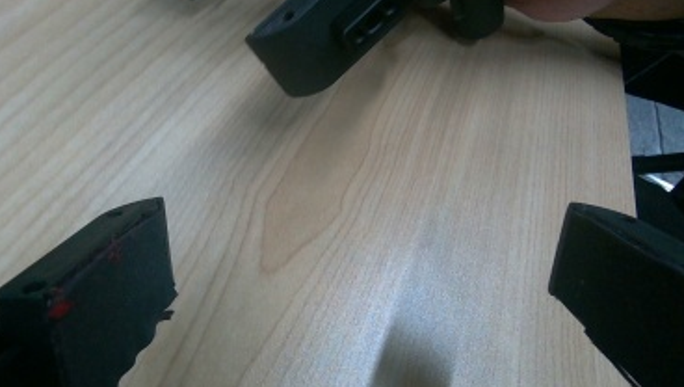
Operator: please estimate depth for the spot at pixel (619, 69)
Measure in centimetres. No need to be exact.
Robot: 24cm.
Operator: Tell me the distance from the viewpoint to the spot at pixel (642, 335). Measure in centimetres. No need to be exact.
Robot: 7cm.
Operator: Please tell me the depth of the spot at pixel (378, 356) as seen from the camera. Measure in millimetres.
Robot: 110mm.
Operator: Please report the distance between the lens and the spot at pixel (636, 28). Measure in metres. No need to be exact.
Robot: 0.21m.
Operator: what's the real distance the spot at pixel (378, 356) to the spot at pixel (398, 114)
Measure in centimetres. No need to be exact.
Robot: 10cm.
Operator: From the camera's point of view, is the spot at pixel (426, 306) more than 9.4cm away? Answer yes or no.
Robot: Yes.
